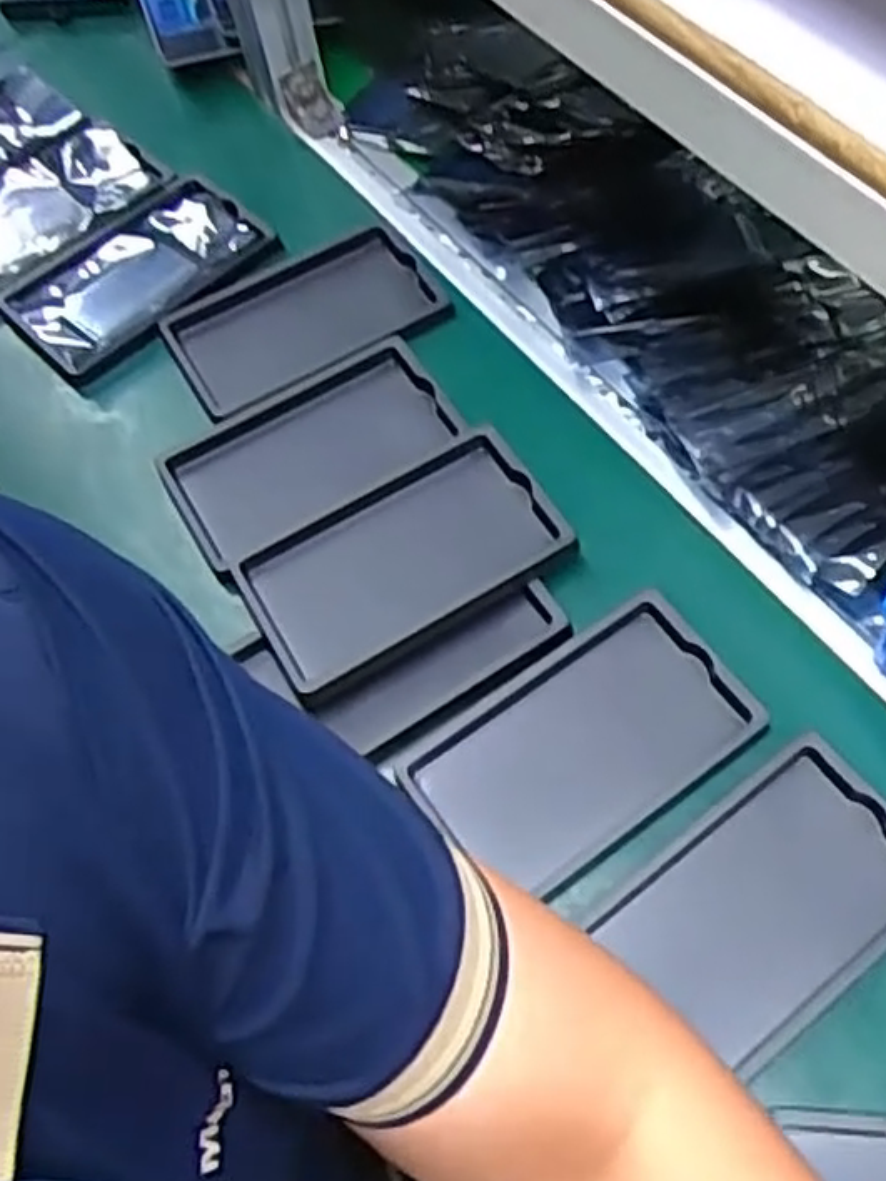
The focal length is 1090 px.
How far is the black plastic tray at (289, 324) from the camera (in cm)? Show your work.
Edge pixels: (184, 375), (420, 267)
Physical size ≈ 16.0 cm
Size in the image = √((420 - 184)² + (375 - 267)²) = 260 px
Depth = focal length × physical size / size in the image = 1090 × 16.0 / 260 = 67.1 cm
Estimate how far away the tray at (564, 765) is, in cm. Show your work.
Edge pixels: (460, 847), (712, 654)
Physical size ≈ 15.4 cm
Size in the image = √((712 - 460)² + (847 - 654)²) = 317 px
Depth = focal length × physical size / size in the image = 1090 × 15.4 / 317 = 53.0 cm
